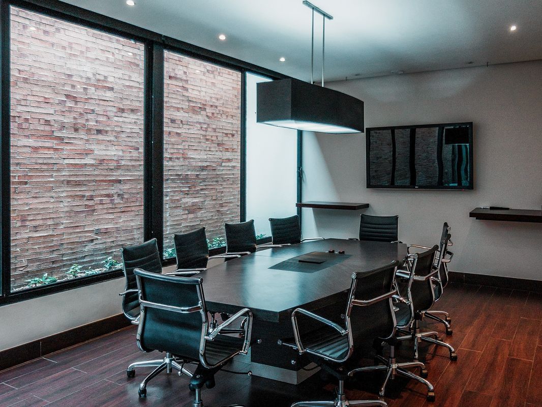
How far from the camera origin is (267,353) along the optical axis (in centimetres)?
364

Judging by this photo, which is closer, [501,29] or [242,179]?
[501,29]

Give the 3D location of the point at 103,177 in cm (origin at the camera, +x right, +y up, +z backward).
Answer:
(-171, 26, -477)

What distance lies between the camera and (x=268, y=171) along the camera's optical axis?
7.49m

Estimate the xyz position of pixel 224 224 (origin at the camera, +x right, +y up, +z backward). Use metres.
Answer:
(-0.58, -0.26, -5.85)

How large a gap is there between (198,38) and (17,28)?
2.00 m

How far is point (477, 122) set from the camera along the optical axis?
22.2ft

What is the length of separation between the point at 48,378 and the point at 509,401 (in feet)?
11.3

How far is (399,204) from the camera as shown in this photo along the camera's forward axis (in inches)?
293

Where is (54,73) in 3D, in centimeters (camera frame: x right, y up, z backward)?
(-199, 120, -429)

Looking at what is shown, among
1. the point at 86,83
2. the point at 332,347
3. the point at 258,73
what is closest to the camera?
the point at 332,347

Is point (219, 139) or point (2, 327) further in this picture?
point (219, 139)

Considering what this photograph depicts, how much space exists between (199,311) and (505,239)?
5478 mm

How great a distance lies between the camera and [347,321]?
8.98ft

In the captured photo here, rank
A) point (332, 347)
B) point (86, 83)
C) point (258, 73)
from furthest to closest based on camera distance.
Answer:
point (258, 73), point (86, 83), point (332, 347)

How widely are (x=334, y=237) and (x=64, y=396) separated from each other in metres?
5.50

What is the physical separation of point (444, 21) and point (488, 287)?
152 inches

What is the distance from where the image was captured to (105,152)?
479 centimetres

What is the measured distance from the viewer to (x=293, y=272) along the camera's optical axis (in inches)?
150

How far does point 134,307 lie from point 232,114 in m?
3.56

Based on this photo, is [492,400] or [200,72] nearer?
[492,400]

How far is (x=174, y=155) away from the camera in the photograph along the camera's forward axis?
220 inches

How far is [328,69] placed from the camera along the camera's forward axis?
698cm
